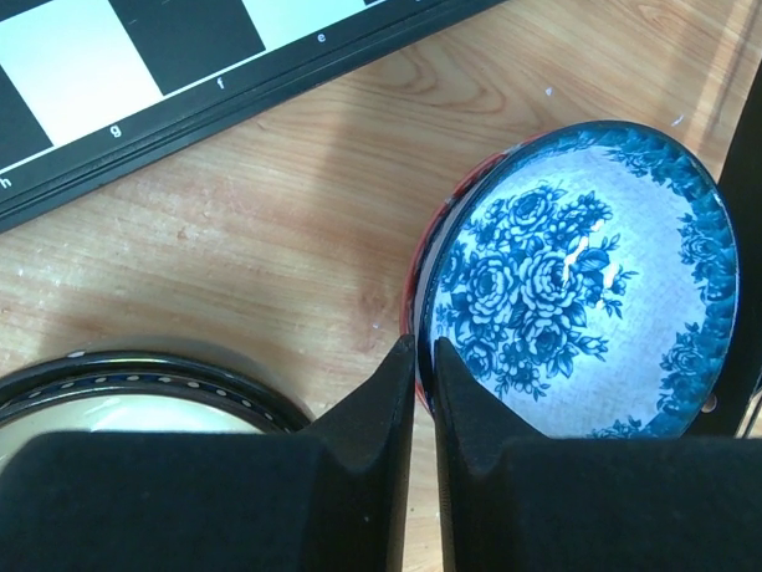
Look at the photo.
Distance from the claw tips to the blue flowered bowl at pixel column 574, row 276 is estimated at 6.8 centimetres.
